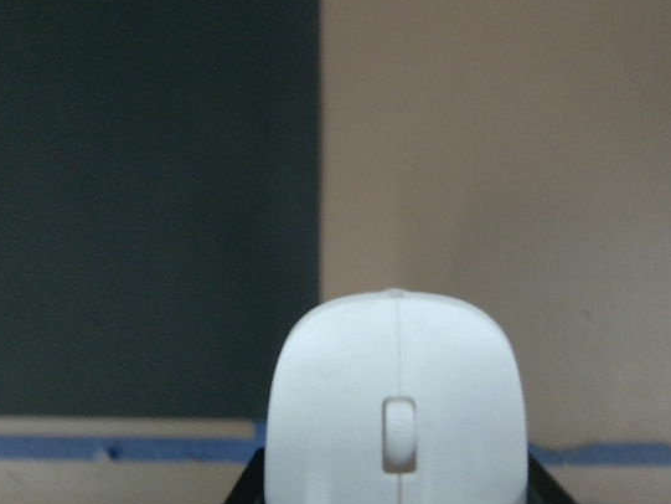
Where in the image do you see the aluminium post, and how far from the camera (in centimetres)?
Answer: not in frame
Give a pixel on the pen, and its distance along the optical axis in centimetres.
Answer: no pen in view
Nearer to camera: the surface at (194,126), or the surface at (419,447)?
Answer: surface at (419,447)
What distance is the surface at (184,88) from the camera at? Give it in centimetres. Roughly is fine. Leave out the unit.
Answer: 20
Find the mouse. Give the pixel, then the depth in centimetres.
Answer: (397,399), 12 cm
